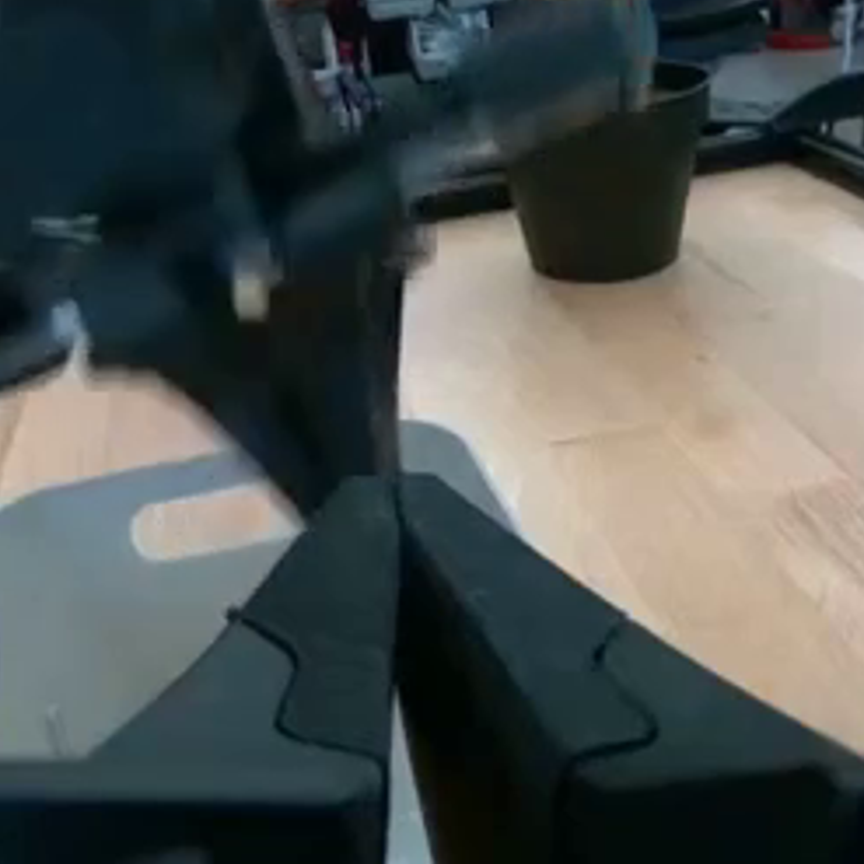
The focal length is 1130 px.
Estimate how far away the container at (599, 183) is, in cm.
58.7
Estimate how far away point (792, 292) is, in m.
0.56
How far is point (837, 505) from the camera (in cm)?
39.4
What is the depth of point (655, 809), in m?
0.05
